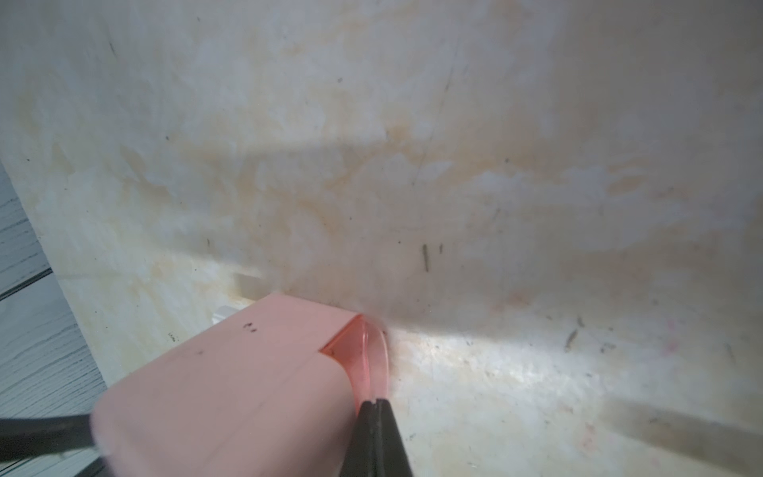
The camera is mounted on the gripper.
Operator: Suppose you drive the end effector forward by 0.04 meters. Would you still come up short of the translucent pink tray seen at <363, 359>? (Y/N)
Robot: N.
Operator: Tell me if the tool tip is pointed at the translucent pink tray seen at <363, 359> with no more than 0.022 meters of miss. (Y/N)
Robot: Y.
